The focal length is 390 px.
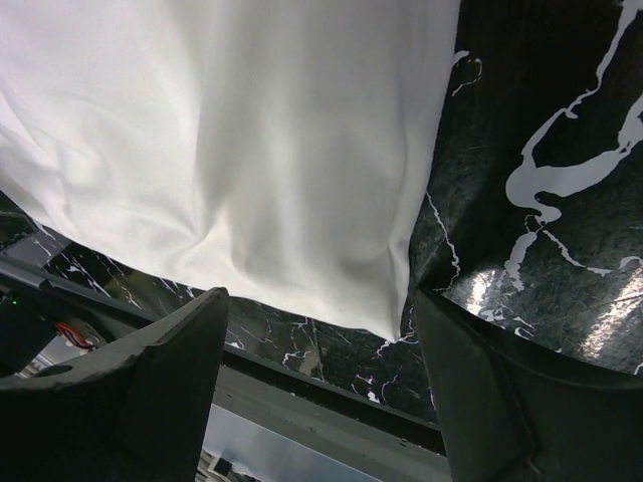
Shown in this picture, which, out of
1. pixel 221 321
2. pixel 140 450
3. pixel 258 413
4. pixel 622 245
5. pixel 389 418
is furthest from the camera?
pixel 258 413

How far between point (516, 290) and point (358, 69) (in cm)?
8.9

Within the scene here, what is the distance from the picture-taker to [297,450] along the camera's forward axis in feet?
1.32

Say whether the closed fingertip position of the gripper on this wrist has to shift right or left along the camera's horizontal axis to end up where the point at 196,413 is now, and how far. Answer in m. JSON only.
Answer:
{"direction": "left", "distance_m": 0.036}

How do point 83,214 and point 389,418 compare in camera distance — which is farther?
point 389,418

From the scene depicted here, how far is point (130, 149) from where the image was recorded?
5.09 inches

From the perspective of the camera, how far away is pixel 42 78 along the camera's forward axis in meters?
0.12

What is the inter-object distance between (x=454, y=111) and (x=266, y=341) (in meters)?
0.19

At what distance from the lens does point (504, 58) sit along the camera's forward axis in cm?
8.2

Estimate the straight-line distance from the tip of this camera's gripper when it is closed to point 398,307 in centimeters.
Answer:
3.0

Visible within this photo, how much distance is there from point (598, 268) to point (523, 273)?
2.0 cm

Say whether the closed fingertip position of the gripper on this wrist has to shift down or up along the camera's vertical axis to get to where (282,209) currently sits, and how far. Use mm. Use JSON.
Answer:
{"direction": "up", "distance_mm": 30}

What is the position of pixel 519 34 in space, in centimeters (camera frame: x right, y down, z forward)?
(3.9, -4.2, 7.8)

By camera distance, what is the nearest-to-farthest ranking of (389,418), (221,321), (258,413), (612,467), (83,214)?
(612,467) < (221,321) < (83,214) < (389,418) < (258,413)

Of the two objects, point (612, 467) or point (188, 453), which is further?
point (188, 453)

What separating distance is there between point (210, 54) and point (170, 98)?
0.02 m

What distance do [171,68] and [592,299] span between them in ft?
0.45

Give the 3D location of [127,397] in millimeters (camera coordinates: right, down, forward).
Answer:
(-38, 29, 74)

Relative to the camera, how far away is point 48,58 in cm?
11.3

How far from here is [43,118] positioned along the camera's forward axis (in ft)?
0.45

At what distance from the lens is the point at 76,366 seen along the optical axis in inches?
3.04

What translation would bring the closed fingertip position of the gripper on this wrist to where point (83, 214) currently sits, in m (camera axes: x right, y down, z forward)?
(-0.113, -0.034, 0.036)

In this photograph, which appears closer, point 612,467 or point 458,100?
point 612,467

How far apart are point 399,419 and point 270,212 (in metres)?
0.19

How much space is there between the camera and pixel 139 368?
3.12 inches

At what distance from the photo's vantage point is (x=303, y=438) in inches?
14.24

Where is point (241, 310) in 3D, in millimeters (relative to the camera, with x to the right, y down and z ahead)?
(-49, 38, 229)
